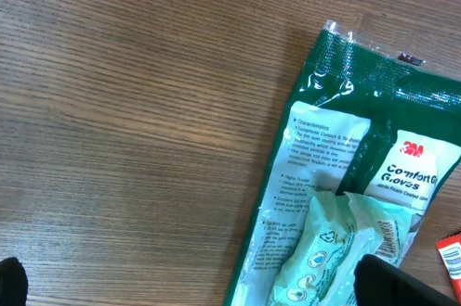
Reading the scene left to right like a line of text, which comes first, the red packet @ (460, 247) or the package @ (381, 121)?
the package
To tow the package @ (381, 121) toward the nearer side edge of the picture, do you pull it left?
no
